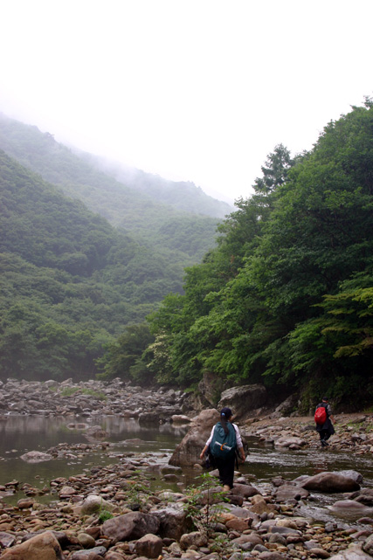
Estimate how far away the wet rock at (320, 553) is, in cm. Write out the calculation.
Edge pixels: (309, 550), (329, 555)
Real size ≈ 24.5 cm
Apparent size = sqrt((329 - 309)^2 + (555 - 550)^2) = 21 px
Focal length ≈ 430 px
Distance from the camera = focal length * real size / apparent size = 430 * 24.5 / 21 = 501.7 cm
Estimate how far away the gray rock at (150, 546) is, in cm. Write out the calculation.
Edge pixels: (134, 546), (162, 546)
Real size ≈ 33.1 cm
Apparent size = 162 - 134 = 28 px
Distance from the camera = focal length * real size / apparent size = 430 * 33.1 / 28 = 508.3 cm
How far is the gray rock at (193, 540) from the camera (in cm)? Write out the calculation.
Edge pixels: (179, 542), (207, 537)
Real size ≈ 35.8 cm
Apparent size = sqrt((207 - 179)^2 + (542 - 537)^2) = 28 px
Distance from the camera = focal length * real size / apparent size = 430 * 35.8 / 28 = 549.8 cm
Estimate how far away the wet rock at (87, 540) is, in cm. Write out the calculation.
Edge pixels: (77, 540), (95, 540)
Real size ≈ 22.1 cm
Apparent size = 95 - 77 = 18 px
Distance from the camera = focal length * real size / apparent size = 430 * 22.1 / 18 = 527.9 cm
